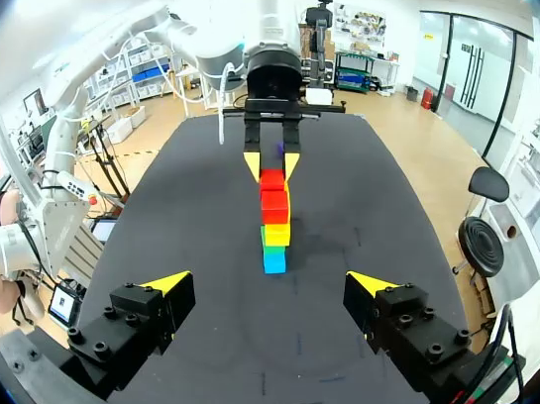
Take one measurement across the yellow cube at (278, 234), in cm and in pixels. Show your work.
Real span ≈ 3.0 cm
Edges: (265, 234), (289, 234)
Span in the image = 289 - 265 = 24 px
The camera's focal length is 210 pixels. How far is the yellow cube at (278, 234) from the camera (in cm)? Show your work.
Distance = focal length · real span / span in the image = 210 · 3.0 / 24 = 26.2 cm
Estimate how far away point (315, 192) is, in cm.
42.0
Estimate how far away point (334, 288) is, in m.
0.279
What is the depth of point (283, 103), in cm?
26.4
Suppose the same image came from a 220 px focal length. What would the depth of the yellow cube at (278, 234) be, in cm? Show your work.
Distance = focal length · real span / span in the image = 220 · 3.0 / 24 = 27.5 cm
